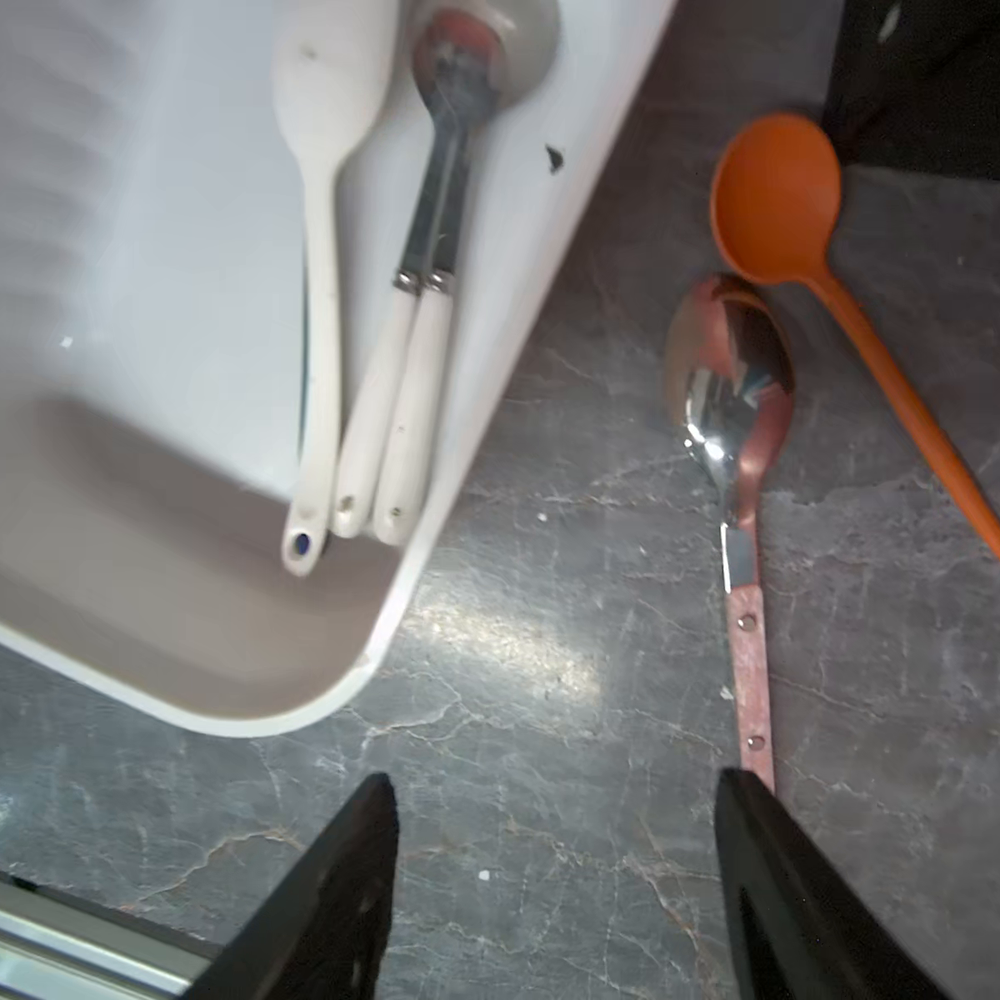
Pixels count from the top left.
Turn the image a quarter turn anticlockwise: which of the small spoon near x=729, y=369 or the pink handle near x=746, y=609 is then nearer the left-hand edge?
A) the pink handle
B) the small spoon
B
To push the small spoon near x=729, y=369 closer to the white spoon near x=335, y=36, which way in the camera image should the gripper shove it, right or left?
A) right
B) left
B
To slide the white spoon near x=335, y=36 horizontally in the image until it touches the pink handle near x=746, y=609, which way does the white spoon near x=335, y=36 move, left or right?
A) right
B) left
A
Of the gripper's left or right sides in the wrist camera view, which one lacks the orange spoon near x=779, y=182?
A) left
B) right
A
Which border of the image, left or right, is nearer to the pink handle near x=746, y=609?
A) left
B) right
B
